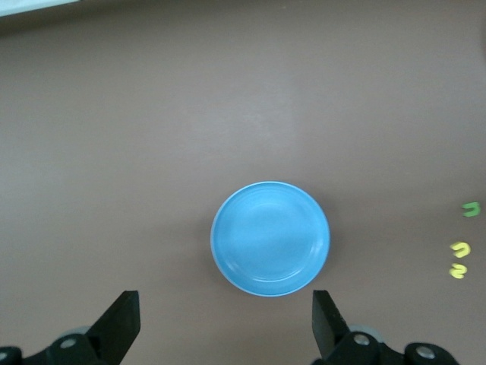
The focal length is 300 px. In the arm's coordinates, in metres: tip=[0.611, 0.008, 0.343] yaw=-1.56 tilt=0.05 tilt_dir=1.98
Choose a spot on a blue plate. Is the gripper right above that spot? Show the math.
Blue plate: at (270, 228)
Going straight down, the gripper lands at: (249, 200)
Offset right in the picture ~ 0.036 m
Offset up in the picture ~ -0.049 m
Picture right, in the arm's axes = (cos(yaw), sin(yaw)) = (cos(-1.56), sin(-1.56)) = (0.011, -1.000)
Picture up, in the arm's axes = (-sin(yaw), cos(yaw)) = (1.000, 0.011)
Move = offset right * picture right + offset up * picture up = 0.036 * (0.011, -1.000) + (-0.049) * (1.000, 0.011) = (-0.049, -0.037) m
New position = tip + move = (0.611, 0.008) + (-0.049, -0.037) = (0.562, -0.029) m
Distance to move = sqrt((-0.049)**2 + (-0.037)**2) = 0.061 m
Lined up (within 0.02 m)? 0.061 >= 0.02, so no
